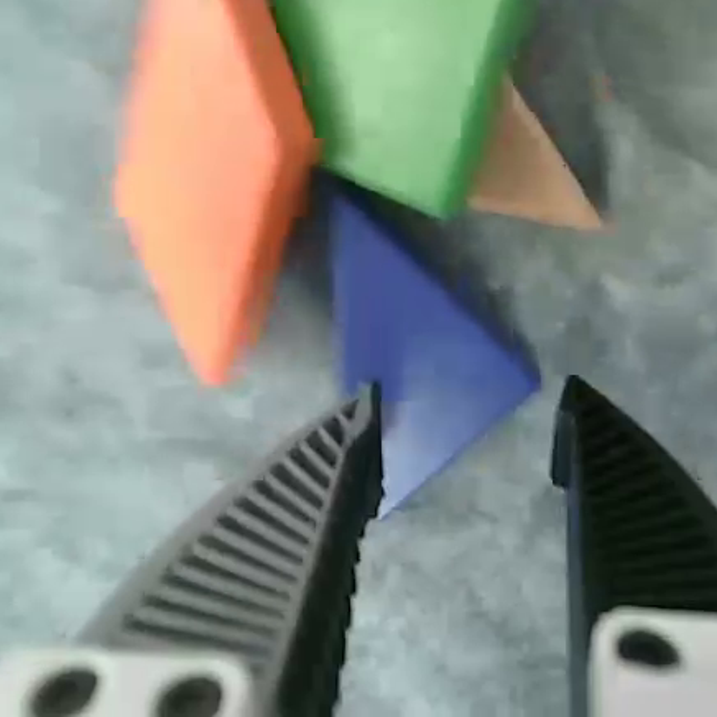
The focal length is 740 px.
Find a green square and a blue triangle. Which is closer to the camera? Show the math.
Green square: pixel (400, 22), depth ≈ 9.5 cm
Blue triangle: pixel (451, 379), depth ≈ 12.2 cm
Comparison: 9.5 < 12.2
Answer: green square
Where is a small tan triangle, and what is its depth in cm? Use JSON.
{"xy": [523, 181], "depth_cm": 11.1}
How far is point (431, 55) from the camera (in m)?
0.095
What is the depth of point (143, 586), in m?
0.085
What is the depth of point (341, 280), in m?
0.117
